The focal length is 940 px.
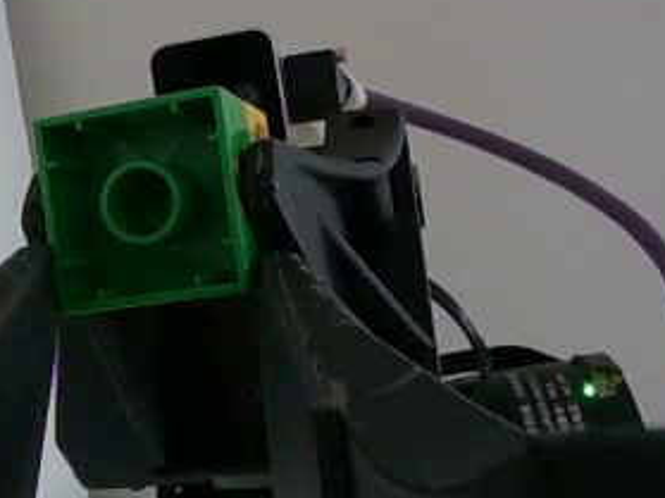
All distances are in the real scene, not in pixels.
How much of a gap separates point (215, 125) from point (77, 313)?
0.039 metres

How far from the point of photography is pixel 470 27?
735 millimetres

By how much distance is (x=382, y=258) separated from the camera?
0.757 feet

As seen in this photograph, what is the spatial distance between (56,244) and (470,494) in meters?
0.112

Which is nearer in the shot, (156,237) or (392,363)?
(392,363)

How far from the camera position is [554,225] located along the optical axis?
732 millimetres

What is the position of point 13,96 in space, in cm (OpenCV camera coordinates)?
(-24.3, -11.5, 67.9)

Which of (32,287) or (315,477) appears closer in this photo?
(315,477)

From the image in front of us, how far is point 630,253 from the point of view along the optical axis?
0.731 meters

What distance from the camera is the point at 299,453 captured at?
0.099 metres

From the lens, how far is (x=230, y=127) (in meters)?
0.149

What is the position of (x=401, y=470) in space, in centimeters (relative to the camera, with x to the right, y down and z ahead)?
(0.4, 1.4, 6.4)

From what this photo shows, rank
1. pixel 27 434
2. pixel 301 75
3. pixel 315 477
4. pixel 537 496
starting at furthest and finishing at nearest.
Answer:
pixel 301 75 → pixel 27 434 → pixel 315 477 → pixel 537 496

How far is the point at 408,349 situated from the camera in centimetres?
21.3

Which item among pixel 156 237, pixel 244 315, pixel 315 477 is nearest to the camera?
pixel 315 477

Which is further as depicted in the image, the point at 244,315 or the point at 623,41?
the point at 623,41

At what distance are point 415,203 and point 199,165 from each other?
0.101 metres

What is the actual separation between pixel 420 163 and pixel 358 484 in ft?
2.215

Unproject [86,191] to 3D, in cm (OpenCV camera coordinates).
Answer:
(-4.1, -0.9, 15.2)

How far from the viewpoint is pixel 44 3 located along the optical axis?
744mm

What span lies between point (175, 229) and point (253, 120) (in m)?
0.031

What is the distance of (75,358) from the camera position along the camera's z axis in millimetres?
178

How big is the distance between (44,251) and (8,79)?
592 millimetres
